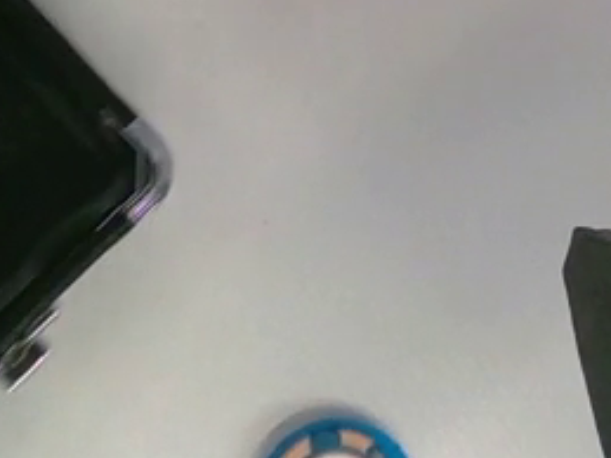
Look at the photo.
Taking 9 inches as the threshold, is point (147, 395) beyond it from the camera? Write 1 for yes and 0 for no.
1
At what distance from the camera does point (569, 180) appear? Roughly is fine.
13 inches
Depth reading at point (284, 381)? Roughly is fine.
12 inches
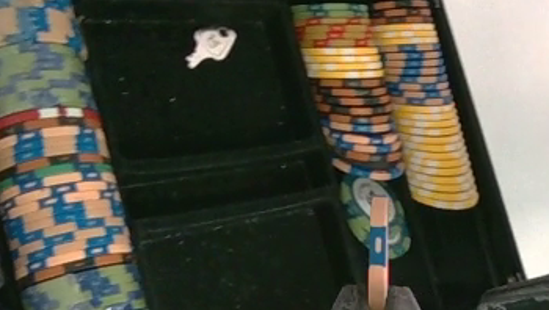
Taking 19 inches as the threshold, is point (355, 277) beyond it from the camera? Write 1 for yes and 0 for no.
0
At what distance from the camera does point (400, 219) appear? Roughly is fine.
13 inches
Depth reading at point (27, 271)? Roughly is fine.
9 inches
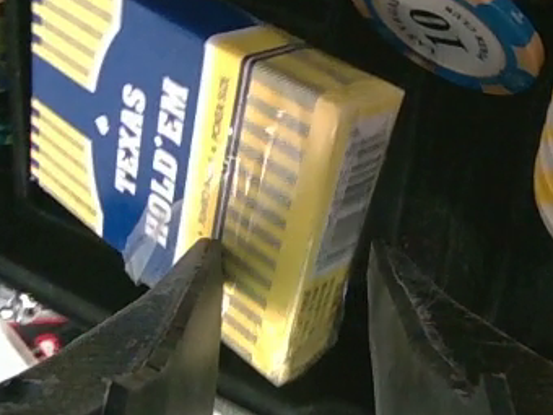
Taking 10 inches as the threshold, is point (256, 384) beyond it from the camera? Write 1 for yes and 0 for no.
0
At what distance from the camera does point (288, 337) appear? Roughly is fine.
6 inches
Depth reading at point (233, 209)? Roughly is fine.
6 inches
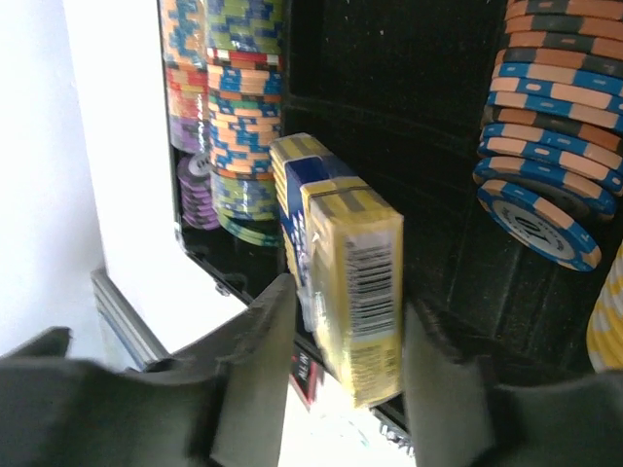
Taking 20 inches as the threshold, is point (271, 253) beyond it from the camera? Write 1 for yes and 0 for no.
0
At what distance from the camera does point (244, 74) appear? Roughly is fine.
7 inches
Depth reading at point (283, 286)? Roughly is fine.
5 inches
